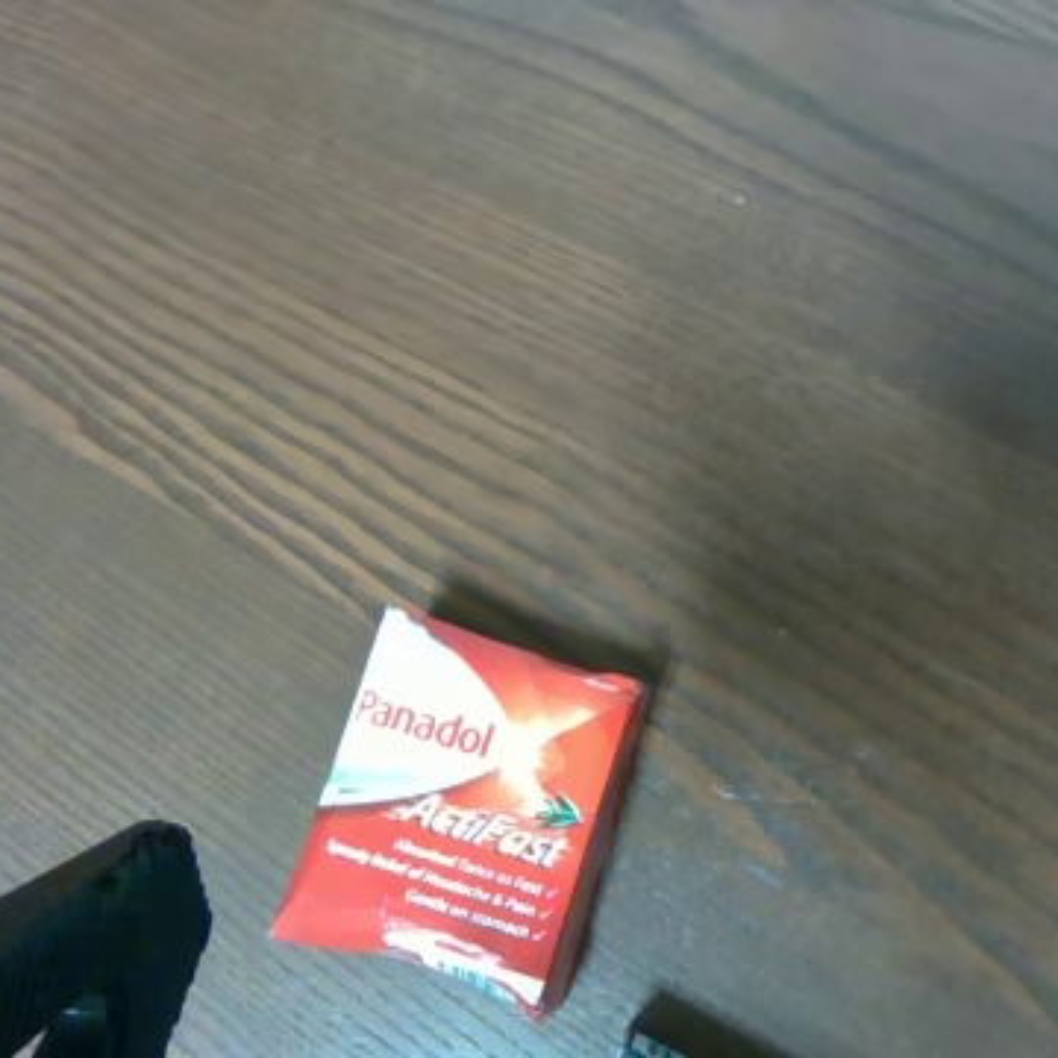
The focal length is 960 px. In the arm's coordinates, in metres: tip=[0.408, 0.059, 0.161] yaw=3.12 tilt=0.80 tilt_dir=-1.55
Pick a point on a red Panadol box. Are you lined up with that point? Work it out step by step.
Red Panadol box: at (456, 847)
Where the gripper would land, going straight down: (656, 871)
Error right in the image ≈ -0.047 m
Error up in the image ≈ 0.005 m
Image right, in the arm's axes = (cos(yaw), sin(yaw)) = (cos(3.12), sin(3.12)) = (-1.000, 0.022)
Image up, in the arm's axes = (-sin(yaw), cos(yaw)) = (-0.022, -1.000)
Move = error right × image right + error up × image up = -0.047 × (-1.000, 0.022) + 0.005 × (-0.022, -1.000) = (0.047, -0.006) m
Target = tip + move = (0.408, 0.059) + (0.047, -0.006) = (0.455, 0.053) m
Length of the move = √(0.047² + (-0.006)²) = 0.047 m
Lined up (within 0.02 m)? 0.047 ≥ 0.02, so no
